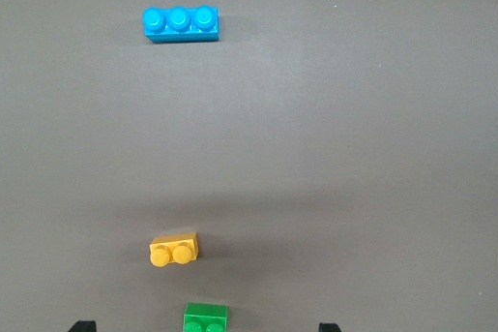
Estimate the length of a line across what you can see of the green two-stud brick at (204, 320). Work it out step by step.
Actual size ~ 6.1 cm
Edges: (184, 319), (227, 323)
Size in pixels = sqrt((227 - 184)**2 + (323 - 319)**2) = 43 px
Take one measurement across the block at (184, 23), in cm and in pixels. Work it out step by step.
Actual size ~ 9.2 cm
Edges: (143, 25), (218, 22)
Size in pixels = sqrt((218 - 143)**2 + (25 - 22)**2) = 75 px
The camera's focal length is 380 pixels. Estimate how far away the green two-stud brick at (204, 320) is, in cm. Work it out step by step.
Depth = focal length * actual size / size in pixels = 380 * 6.1 / 43 = 53.9 cm
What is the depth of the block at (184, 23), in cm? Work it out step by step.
Depth = focal length * actual size / size in pixels = 380 * 9.2 / 75 = 46.6 cm
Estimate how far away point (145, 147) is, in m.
0.536
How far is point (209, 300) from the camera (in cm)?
57.9
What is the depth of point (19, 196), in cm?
54.9
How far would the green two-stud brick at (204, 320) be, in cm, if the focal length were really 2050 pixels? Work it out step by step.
Depth = focal length * actual size / size in pixels = 2050 * 6.1 / 43 = 290.8 cm
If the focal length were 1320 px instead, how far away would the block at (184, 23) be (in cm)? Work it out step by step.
Depth = focal length * actual size / size in pixels = 1320 * 9.2 / 75 = 161.9 cm
